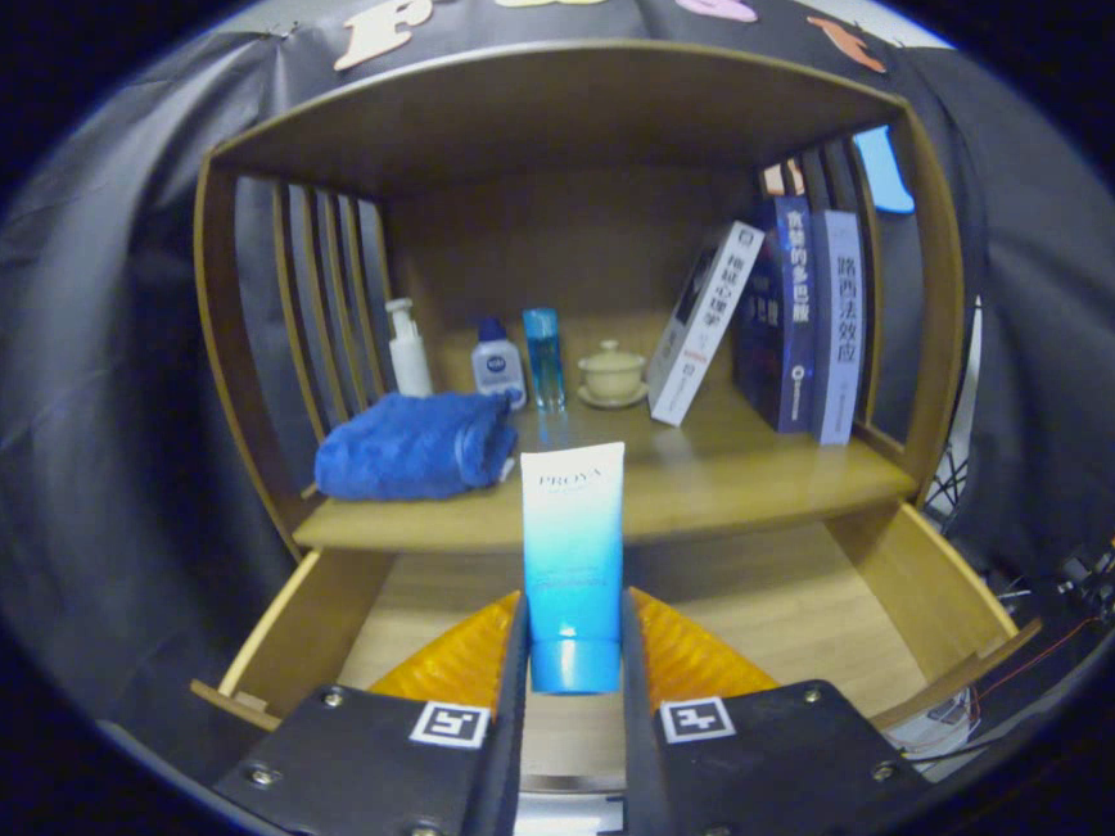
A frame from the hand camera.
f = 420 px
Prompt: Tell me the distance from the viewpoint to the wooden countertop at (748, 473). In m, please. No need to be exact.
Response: 0.34 m

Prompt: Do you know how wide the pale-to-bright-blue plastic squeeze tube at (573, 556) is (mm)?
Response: 35 mm

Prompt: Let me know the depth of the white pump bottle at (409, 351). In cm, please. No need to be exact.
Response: 46 cm

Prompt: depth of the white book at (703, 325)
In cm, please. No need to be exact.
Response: 39 cm

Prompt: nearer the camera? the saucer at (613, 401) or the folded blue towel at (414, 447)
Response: the folded blue towel

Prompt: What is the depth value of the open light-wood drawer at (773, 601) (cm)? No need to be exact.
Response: 32 cm

